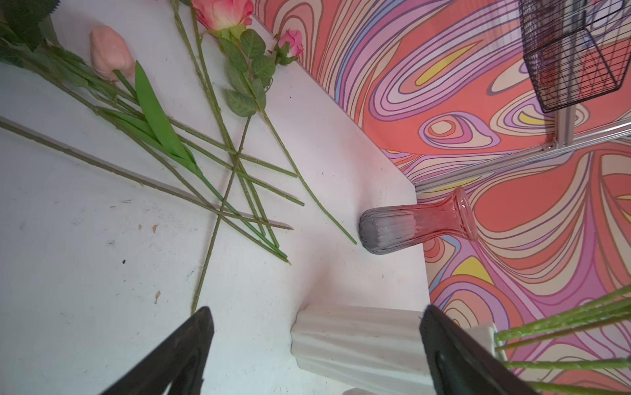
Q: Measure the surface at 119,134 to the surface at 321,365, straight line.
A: 33.6cm
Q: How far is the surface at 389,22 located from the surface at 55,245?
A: 59.6cm
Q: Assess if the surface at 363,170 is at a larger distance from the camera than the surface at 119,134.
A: yes
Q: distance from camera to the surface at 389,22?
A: 46.5cm
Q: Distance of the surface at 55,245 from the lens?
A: 18.0cm
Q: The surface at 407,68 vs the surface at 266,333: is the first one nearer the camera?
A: no
